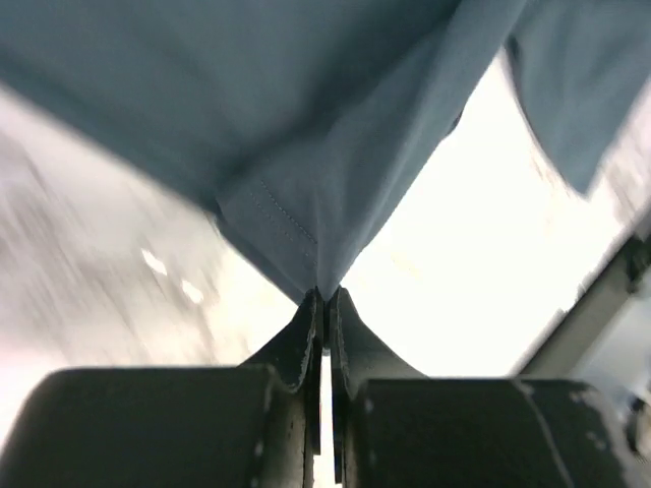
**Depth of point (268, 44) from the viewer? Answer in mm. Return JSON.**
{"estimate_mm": 151}

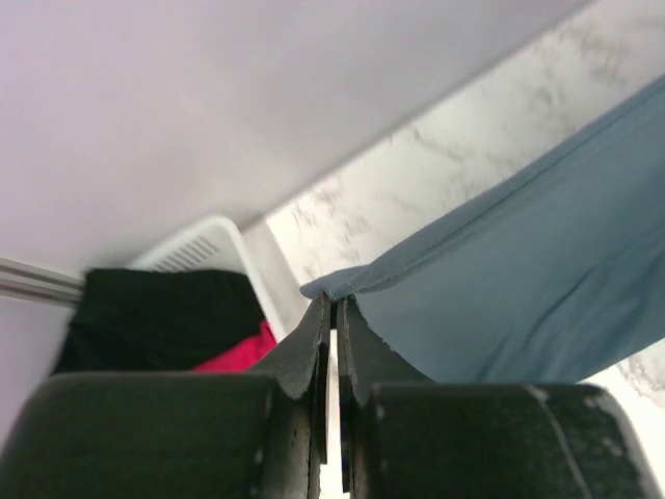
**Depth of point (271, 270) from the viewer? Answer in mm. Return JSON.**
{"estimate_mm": 604}

